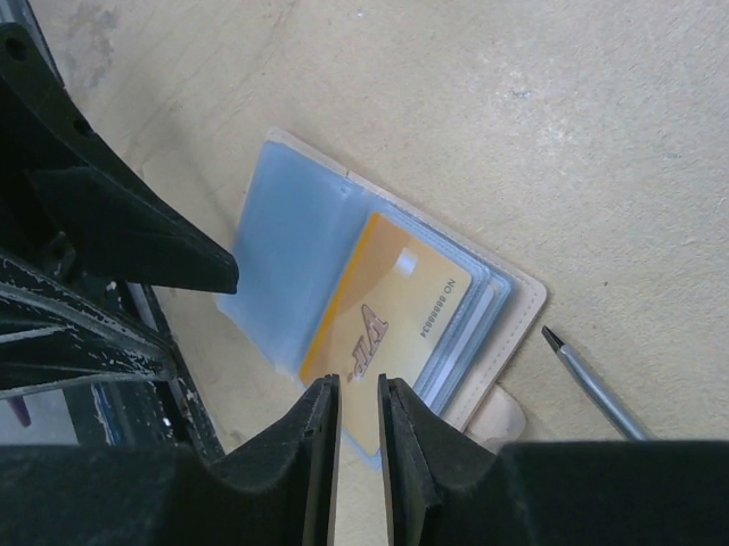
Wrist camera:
Q: Tell me: the point at column 673, row 276 or the point at column 398, row 214, which is nearer the camera?
A: the point at column 398, row 214
B: the point at column 673, row 276
A: B
Q: Tell me: the point at column 337, row 40 or the point at column 320, row 407, which is nearer the camera?
A: the point at column 320, row 407
B: the point at column 337, row 40
A: A
Q: Tell me: the point at column 286, row 154 or the point at column 17, row 192, which is nearer the camera?
A: the point at column 286, row 154
B: the point at column 17, row 192
A: B
Q: Checking: how far is the point at column 619, row 187 from my camera right now?
A: 10.2 cm
B: 16.0 cm
C: 4.1 cm
D: 6.5 cm
A: B
